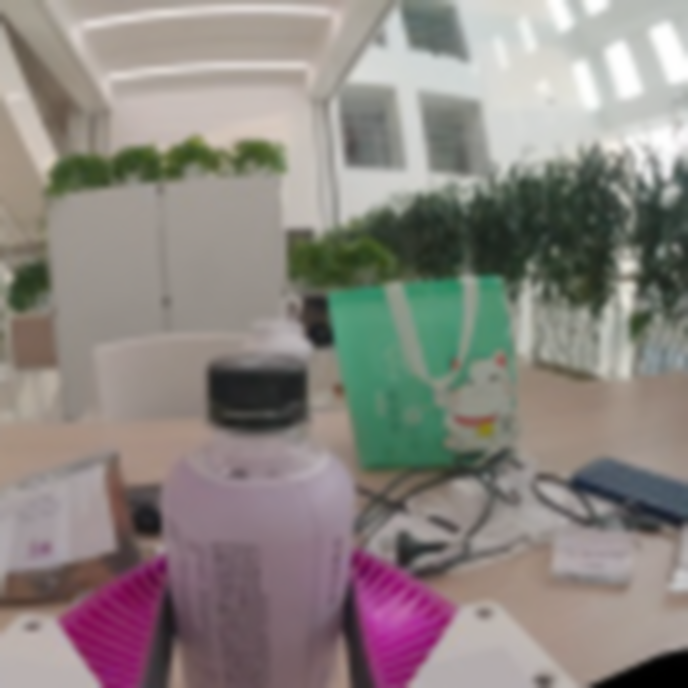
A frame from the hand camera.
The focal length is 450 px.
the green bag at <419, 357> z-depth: 0.6 m
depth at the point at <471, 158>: 6.5 m
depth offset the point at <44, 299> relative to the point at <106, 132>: -4.0 m
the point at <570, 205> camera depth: 2.8 m
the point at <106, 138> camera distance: 6.6 m
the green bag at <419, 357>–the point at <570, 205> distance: 2.8 m
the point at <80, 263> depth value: 2.6 m
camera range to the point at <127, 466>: 0.6 m
